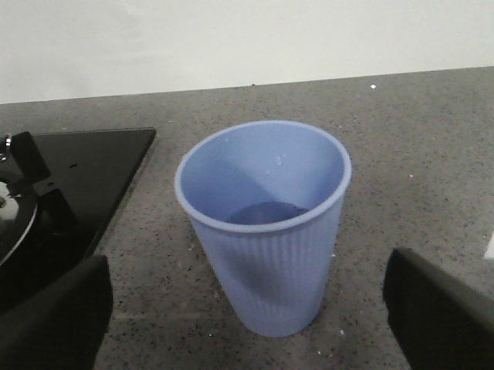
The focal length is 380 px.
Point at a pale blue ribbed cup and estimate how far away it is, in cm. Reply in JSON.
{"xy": [256, 175], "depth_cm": 22.4}
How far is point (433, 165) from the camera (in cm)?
32.6
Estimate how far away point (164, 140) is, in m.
0.413
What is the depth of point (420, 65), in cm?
46.4
